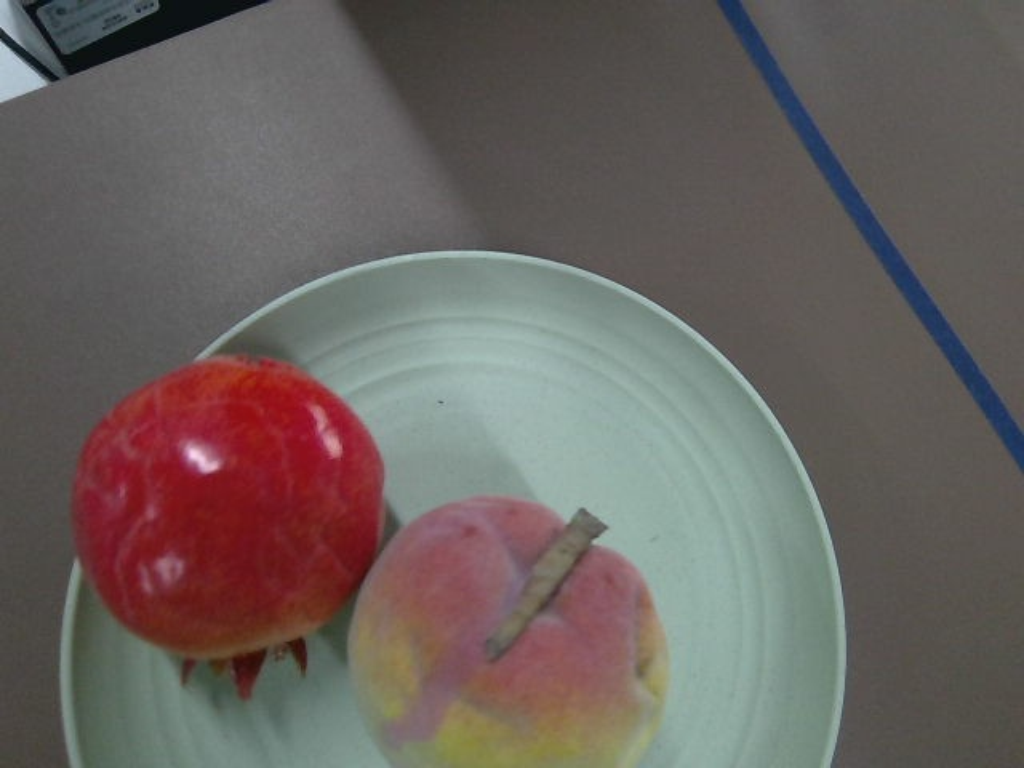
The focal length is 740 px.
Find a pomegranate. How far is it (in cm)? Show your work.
Location: (224, 506)
Endpoints: (141, 635), (312, 378)
Size in the image = sqrt((312 - 141)^2 + (635 - 378)^2) = 309 px
Actual size: about 7.3 cm
Depth = focal length * actual size / size in the image = 740 * 7.3 / 309 = 17.5 cm
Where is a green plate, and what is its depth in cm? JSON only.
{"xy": [688, 466], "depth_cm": 25.6}
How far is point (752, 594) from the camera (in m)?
0.248
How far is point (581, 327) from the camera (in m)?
0.258
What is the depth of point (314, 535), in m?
0.181
